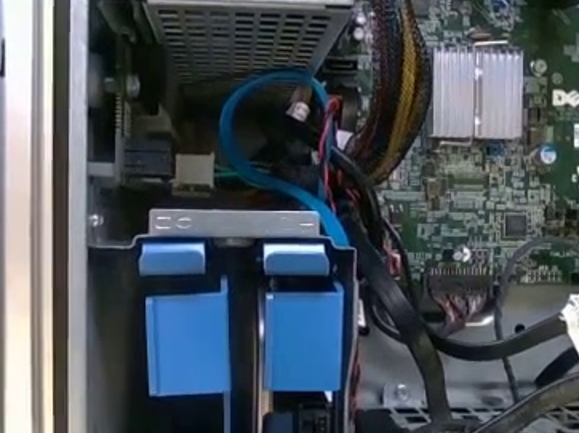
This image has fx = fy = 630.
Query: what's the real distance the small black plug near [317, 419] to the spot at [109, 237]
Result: 7.5 cm
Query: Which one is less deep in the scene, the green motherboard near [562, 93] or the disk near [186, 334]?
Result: the disk
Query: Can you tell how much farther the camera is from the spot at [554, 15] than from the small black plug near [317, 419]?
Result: 14.3 cm
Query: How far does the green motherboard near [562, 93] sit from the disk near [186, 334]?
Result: 23.8 cm
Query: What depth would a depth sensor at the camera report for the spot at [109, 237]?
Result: 17.2 cm
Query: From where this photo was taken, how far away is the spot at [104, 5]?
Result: 15.6 cm
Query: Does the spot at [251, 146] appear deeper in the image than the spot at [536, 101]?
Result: no
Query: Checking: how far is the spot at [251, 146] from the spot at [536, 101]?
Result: 15.5 cm
